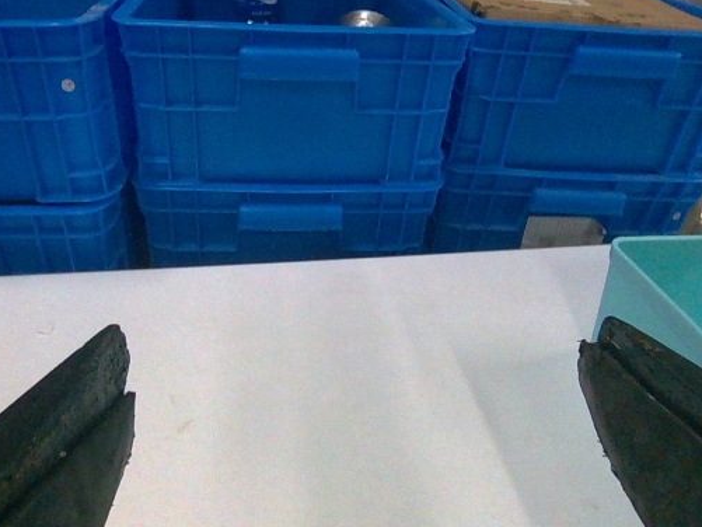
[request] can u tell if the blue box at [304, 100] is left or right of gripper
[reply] Left.
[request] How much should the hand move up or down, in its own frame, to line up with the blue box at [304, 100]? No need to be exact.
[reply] Down by 11 cm.
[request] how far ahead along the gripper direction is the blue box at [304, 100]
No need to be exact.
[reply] 42 cm.
